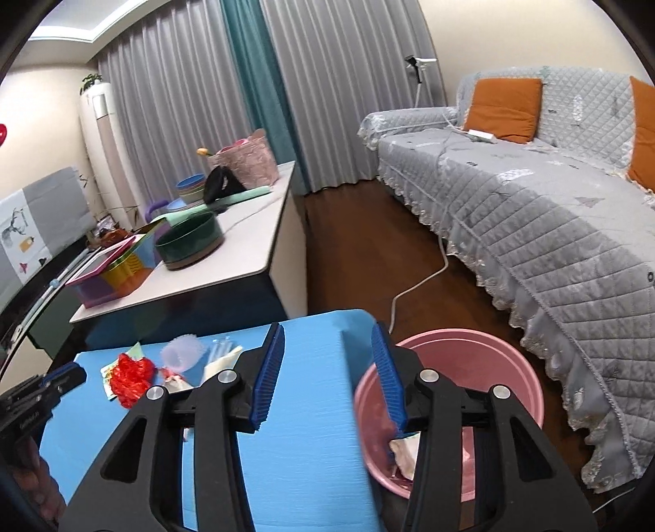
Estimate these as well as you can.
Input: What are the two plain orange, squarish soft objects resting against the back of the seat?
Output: They are cushions on the sofa.
Input: Depth estimate for the spot at [175, 170], please.
Output: 6.1 feet
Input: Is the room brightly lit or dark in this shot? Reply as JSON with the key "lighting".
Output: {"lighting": "brightly lit"}
Input: What distance separates the spot at [335, 177] from the camera?
Output: 6.9 feet
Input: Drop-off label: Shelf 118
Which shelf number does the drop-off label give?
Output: Shelf 118
Input: Is the spot at [267, 61] nearer than 2.6 feet to the camera or not? Write 1 for yes and 0 for no.
Output: 0
Input: Distance of the pink bin at [483, 352] from the lens?
Output: 1.0 feet
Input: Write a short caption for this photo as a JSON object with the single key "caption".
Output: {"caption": "A two-jawed gripper reaches into a living room with a quilted grey sofa and cluttered tables"}
